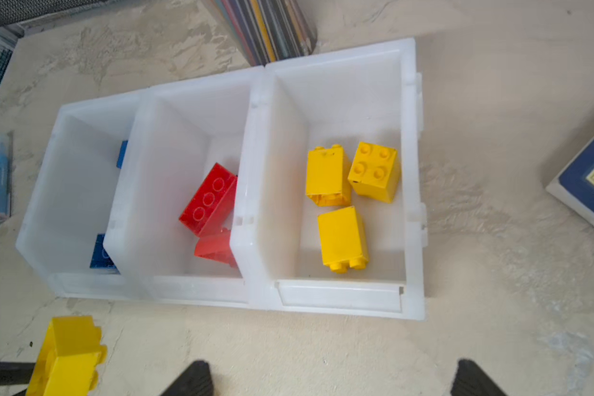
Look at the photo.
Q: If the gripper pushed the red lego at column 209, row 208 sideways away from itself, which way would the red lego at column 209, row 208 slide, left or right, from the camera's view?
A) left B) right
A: A) left
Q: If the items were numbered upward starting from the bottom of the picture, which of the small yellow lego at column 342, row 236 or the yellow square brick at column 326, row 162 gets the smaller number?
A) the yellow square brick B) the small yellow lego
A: B) the small yellow lego
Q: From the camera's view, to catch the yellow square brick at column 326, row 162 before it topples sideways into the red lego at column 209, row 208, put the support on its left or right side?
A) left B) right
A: A) left
